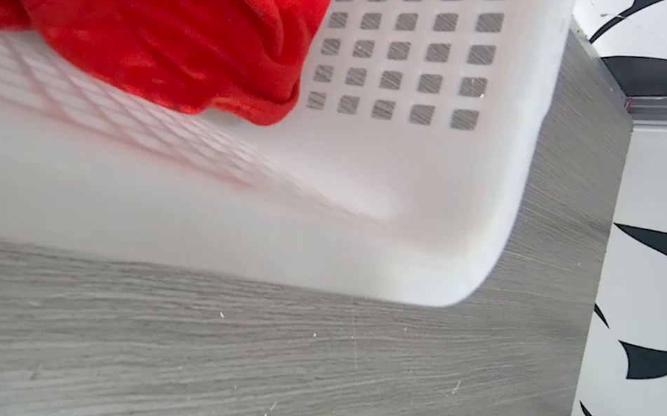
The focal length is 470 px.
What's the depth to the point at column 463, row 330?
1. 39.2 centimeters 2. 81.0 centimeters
1

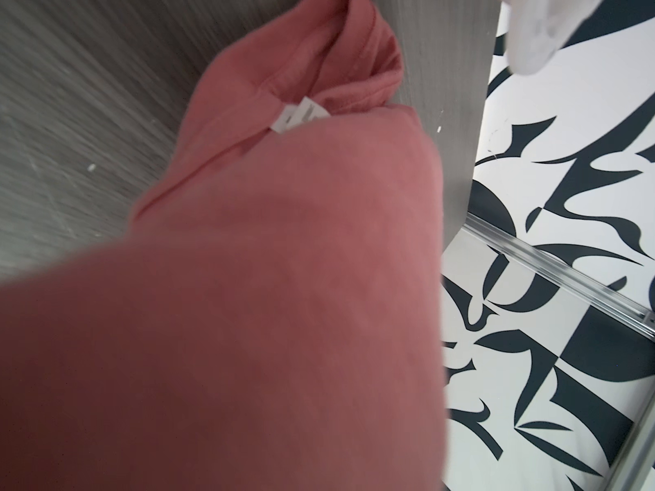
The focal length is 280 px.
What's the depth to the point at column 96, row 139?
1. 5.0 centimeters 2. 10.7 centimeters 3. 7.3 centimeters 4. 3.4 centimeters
2

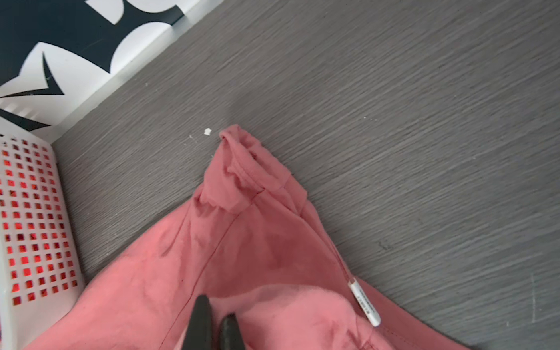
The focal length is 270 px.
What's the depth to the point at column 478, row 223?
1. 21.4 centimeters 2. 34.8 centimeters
1

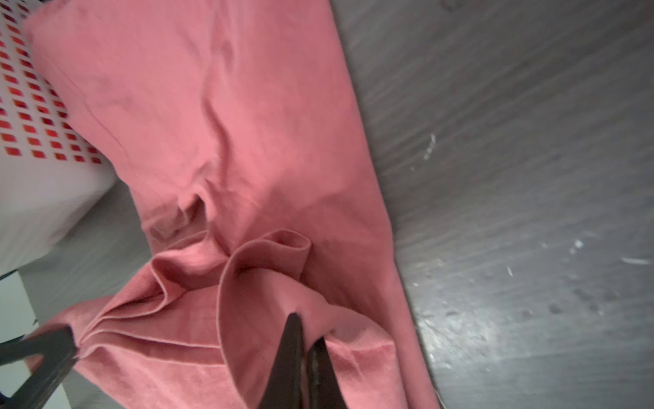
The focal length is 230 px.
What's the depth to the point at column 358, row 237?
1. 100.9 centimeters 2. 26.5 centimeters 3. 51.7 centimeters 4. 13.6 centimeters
4

